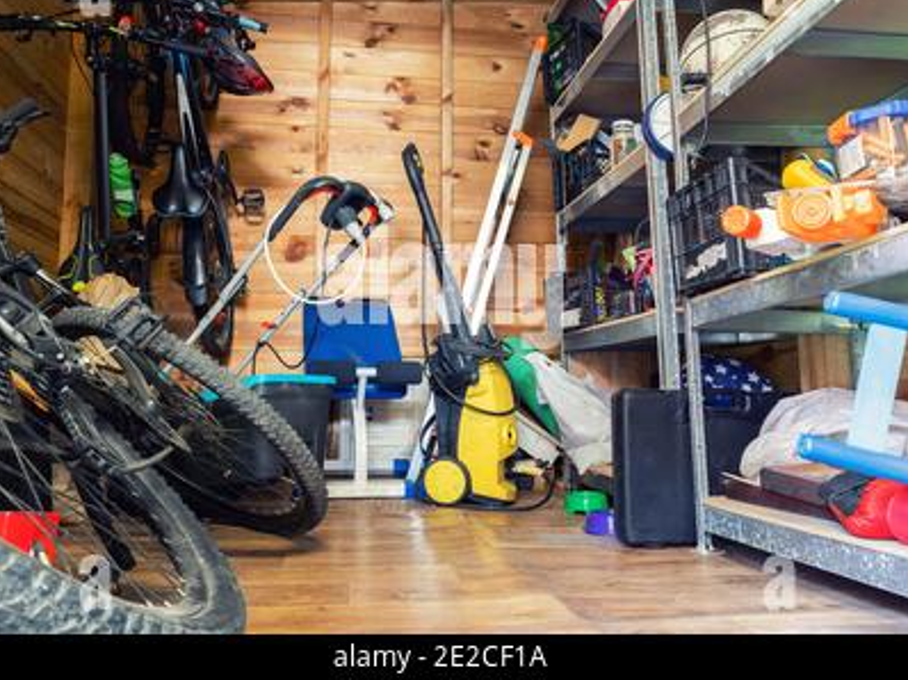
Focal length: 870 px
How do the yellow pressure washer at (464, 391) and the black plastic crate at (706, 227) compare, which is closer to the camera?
The black plastic crate is nearer the lens.
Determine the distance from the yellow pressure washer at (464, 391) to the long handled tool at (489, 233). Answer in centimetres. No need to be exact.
About 67 cm apart.
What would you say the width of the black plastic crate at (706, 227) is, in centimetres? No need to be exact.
Close to 30 cm.
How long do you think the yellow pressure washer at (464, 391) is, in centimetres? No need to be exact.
Somewhere around 101 cm.
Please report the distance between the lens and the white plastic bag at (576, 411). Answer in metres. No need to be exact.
About 2.53 m.
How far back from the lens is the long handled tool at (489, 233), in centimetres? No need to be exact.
Looks like 290 cm.
